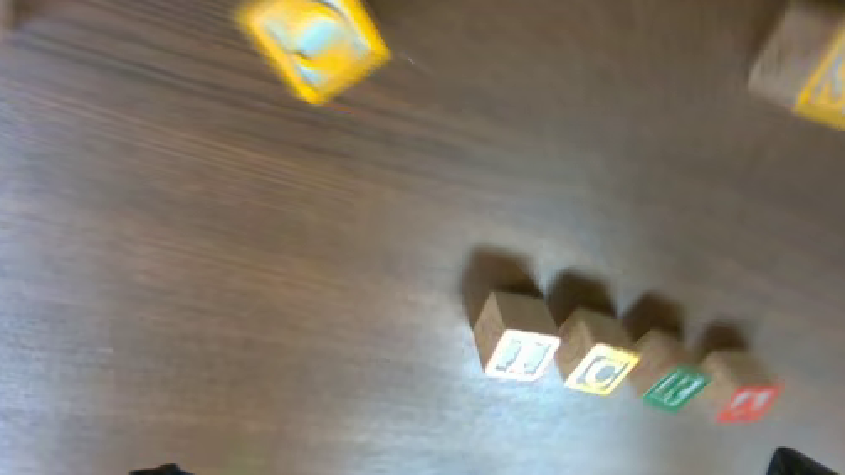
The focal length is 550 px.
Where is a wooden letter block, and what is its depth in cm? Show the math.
Position in the image: (516, 324)
Endpoints: (473, 331), (558, 344)
Apparent size = √((558 − 473)² + (344 − 331)²) = 86 px
Actual size ≈ 4.3 cm
Depth = focal length × actual size ÷ apparent size = 550 × 4.3 ÷ 86 = 27.5 cm
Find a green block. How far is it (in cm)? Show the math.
Position in the image: (681, 385)
Endpoints: (658, 405), (697, 371)
Apparent size = √((697 − 658)² + (405 − 371)²) = 52 px
Actual size ≈ 2.8 cm
Depth = focal length × actual size ÷ apparent size = 550 × 2.8 ÷ 52 = 29.6 cm
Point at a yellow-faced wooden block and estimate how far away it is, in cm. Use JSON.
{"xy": [834, 52], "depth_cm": 19.0}
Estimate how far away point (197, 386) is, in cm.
27.6
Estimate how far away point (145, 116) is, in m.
0.192
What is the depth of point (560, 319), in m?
0.290
